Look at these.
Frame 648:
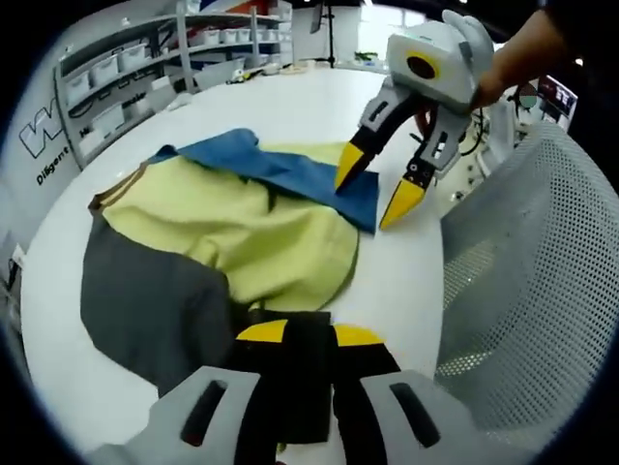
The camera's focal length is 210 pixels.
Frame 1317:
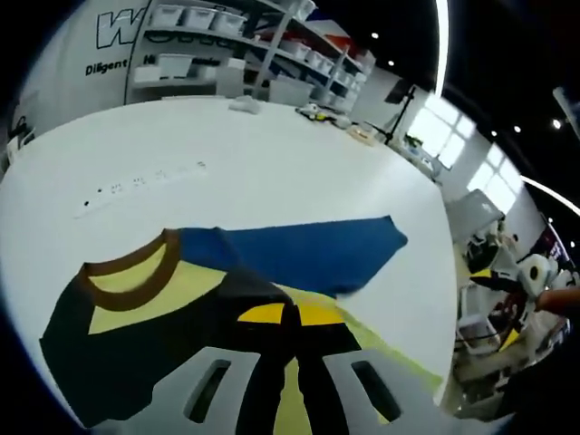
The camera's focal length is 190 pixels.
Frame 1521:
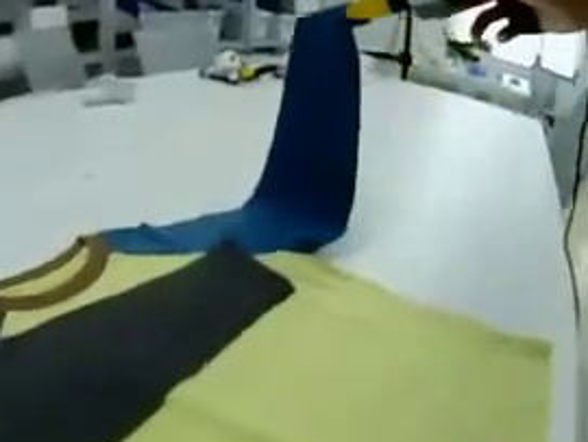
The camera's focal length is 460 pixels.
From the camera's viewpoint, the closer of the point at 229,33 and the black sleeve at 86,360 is the black sleeve at 86,360.
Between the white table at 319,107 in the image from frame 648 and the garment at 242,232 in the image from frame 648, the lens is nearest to the garment.
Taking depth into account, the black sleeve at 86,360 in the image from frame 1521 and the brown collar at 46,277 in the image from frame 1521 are 4.7 in apart.
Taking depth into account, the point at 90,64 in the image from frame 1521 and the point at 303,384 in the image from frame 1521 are 99.3 in apart.
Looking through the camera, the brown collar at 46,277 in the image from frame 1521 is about 13.9 in away.
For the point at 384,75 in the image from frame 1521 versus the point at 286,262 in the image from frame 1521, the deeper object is the point at 384,75 in the image from frame 1521.
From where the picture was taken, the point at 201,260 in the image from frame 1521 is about 16.0 in away.
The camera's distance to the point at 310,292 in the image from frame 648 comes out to 5.3 in.
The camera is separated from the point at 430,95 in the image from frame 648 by 4.9 in.
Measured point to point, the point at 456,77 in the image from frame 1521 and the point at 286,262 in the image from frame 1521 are 123.8 in apart.
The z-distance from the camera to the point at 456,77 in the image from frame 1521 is 122.6 in.
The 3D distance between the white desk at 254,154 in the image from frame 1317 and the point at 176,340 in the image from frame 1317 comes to 15.6 in.
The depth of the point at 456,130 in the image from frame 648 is 5.0 in.
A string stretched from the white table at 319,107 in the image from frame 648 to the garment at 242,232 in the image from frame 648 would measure 16.0 in.
